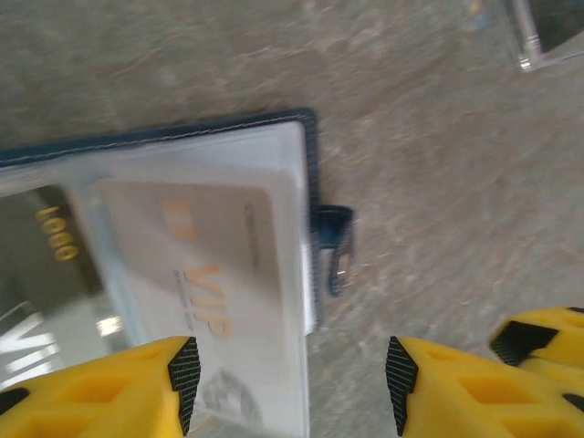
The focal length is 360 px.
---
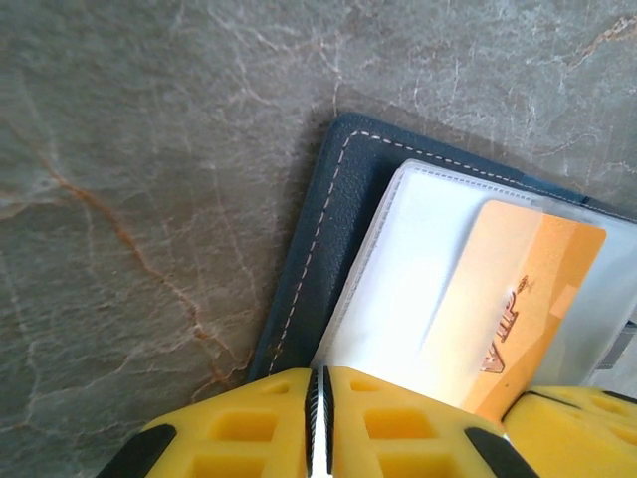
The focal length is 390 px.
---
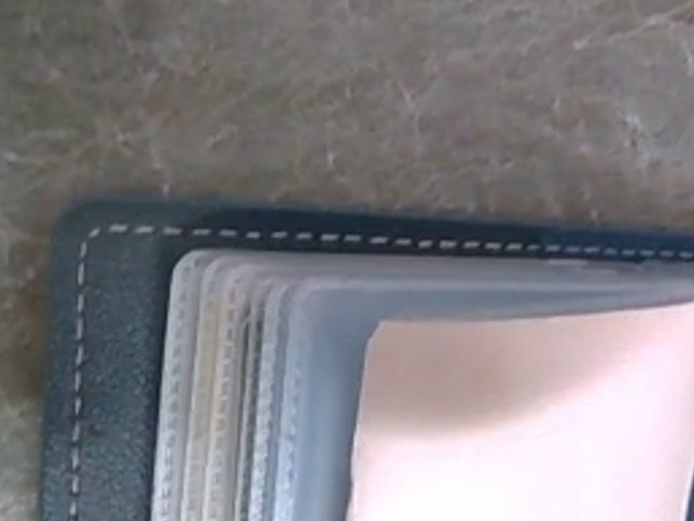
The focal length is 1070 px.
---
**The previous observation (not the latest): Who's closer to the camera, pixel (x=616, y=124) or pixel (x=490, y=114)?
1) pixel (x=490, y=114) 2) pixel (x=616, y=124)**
1

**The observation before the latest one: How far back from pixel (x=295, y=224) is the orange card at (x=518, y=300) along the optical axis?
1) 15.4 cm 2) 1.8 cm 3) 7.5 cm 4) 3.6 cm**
4

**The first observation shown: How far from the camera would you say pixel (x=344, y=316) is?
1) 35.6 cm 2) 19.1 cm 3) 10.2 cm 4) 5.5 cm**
2

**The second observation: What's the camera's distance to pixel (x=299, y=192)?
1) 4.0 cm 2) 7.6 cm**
2

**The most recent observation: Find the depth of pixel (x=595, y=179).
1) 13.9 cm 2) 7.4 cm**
1

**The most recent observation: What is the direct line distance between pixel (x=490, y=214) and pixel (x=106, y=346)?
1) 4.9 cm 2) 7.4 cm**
1

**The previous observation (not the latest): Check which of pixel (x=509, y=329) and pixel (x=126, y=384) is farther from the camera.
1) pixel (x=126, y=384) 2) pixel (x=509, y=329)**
2

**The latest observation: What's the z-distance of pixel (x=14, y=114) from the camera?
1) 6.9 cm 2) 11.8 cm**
2

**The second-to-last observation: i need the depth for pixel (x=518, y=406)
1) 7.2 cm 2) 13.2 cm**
2

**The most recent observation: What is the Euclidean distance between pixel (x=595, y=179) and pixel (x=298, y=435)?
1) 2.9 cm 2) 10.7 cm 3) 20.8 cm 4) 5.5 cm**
4

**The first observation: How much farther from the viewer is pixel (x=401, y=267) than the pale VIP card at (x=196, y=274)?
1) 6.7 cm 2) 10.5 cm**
2

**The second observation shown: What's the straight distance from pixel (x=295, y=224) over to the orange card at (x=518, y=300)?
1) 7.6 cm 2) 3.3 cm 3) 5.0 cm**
1

